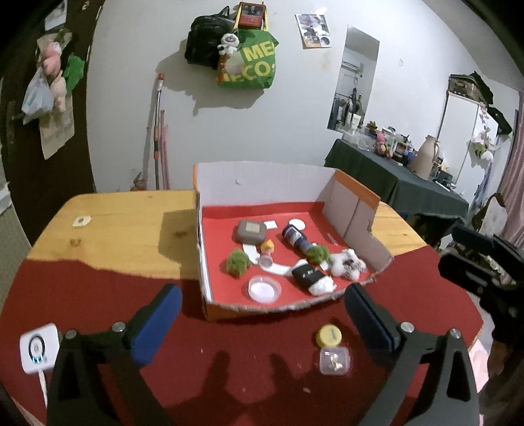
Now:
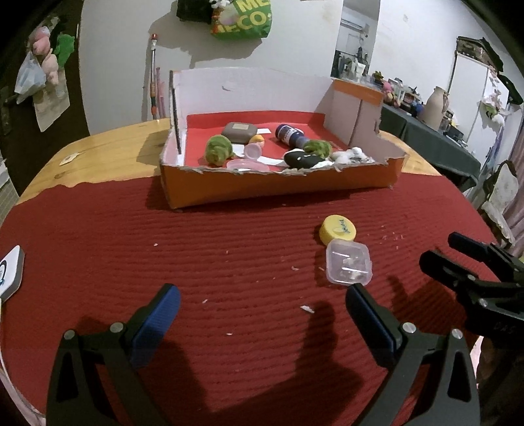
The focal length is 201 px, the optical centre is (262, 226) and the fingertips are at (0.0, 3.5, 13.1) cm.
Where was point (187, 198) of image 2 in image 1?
[221, 317]
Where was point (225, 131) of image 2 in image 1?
[239, 232]
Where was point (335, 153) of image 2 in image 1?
[331, 256]
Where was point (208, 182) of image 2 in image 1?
[240, 313]
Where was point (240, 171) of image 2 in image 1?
[265, 308]
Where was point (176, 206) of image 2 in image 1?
[211, 319]
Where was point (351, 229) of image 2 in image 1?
[338, 336]
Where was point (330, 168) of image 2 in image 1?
[328, 298]
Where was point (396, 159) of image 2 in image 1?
[383, 271]
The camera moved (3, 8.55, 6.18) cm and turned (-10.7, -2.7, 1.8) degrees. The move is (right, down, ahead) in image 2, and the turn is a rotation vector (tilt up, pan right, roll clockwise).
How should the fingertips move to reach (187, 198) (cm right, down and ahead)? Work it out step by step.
Match in image 1: (221, 317)
Lens distortion: too large to triangulate
Depth by eye ≈ 15.9 cm
Right of the camera ≈ -6.3 cm
Down from the camera ≈ -2.4 cm
From the fingertips = (right, down, depth) - fingertips = (-6.3, -2.4, 15.9) - (0.0, 3.5, 13.1) = (-6.3, -5.9, 2.8) cm
Between the fingers? no
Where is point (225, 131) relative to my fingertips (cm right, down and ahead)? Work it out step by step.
Match in image 1: (239, 232)
Lens distortion: too large to triangulate
Depth by eye ≈ 25.7 cm
Right of the camera ≈ -5.2 cm
Down from the camera ≈ -13.5 cm
From the fingertips = (right, down, depth) - fingertips = (-5.2, -13.5, 25.7) - (0.0, 3.5, 13.1) = (-5.2, -17.0, 12.6) cm
Between the fingers? no
